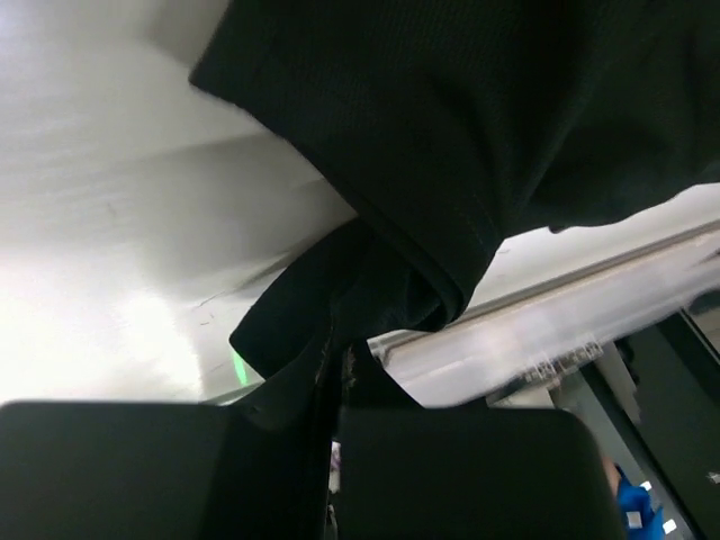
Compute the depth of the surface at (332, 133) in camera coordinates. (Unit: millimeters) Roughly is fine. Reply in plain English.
The depth is 103mm.
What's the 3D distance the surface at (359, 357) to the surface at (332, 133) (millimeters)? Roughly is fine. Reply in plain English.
The distance is about 53mm.
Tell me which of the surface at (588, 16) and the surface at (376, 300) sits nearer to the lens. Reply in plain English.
The surface at (588, 16) is in front.
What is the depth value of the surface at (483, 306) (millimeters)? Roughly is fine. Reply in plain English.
Around 329mm.
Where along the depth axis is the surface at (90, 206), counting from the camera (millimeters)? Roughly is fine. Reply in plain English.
Its depth is about 109mm.
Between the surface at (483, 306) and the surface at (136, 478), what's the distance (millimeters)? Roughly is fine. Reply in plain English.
Looks like 317mm.
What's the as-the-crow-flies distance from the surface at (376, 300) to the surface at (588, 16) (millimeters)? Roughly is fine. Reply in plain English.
Looks like 96mm.
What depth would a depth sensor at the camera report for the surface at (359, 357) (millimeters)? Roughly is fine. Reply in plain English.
Estimated at 106mm.
